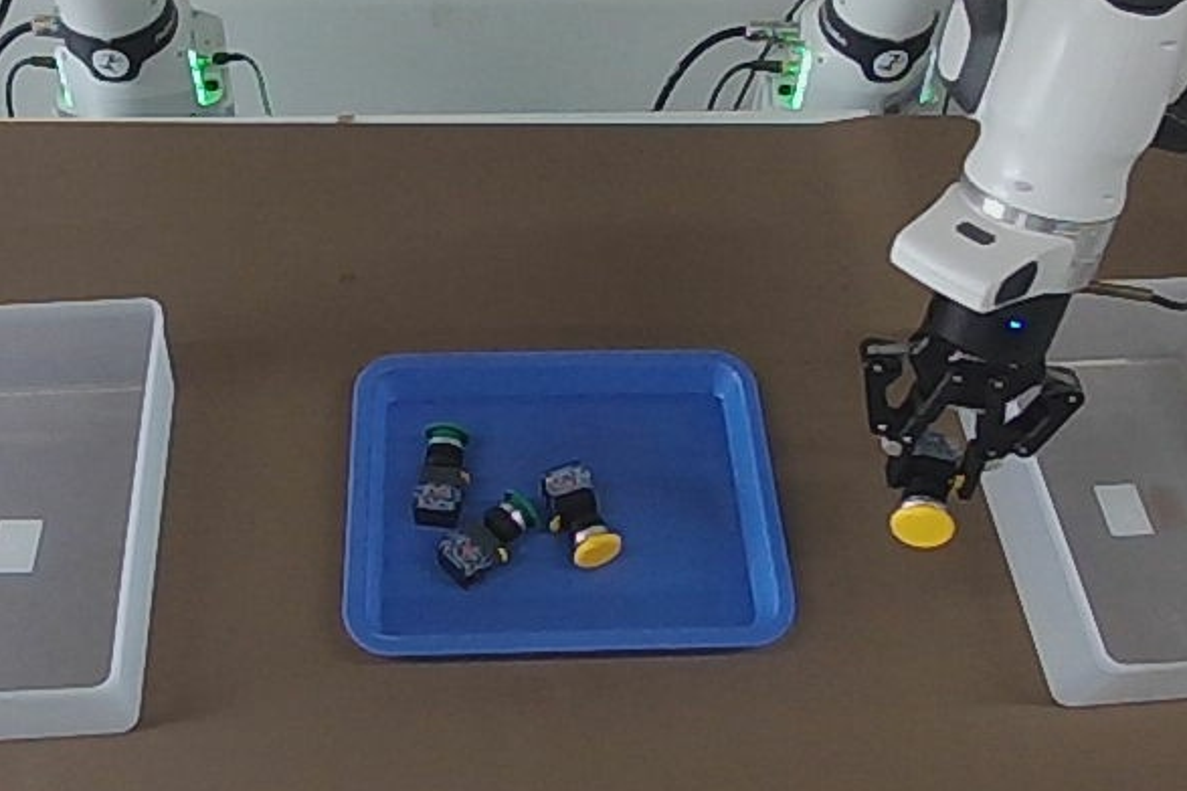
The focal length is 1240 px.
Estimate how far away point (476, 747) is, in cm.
87.7
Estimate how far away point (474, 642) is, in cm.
89.6
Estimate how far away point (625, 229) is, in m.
1.170
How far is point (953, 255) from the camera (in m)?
0.671
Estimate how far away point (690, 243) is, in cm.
115.9
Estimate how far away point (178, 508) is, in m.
0.982
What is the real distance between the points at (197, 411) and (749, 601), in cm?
47.5
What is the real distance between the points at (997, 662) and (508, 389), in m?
0.433
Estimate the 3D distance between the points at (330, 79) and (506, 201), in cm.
93.8
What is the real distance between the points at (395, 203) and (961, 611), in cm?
61.3
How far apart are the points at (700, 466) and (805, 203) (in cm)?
32.1
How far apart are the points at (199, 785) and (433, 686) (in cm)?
17.5
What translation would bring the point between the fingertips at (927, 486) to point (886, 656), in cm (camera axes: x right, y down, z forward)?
-0.1, 13.5, 8.8
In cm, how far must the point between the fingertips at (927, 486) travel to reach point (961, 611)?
16.6
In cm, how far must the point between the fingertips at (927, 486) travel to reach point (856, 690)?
17.4
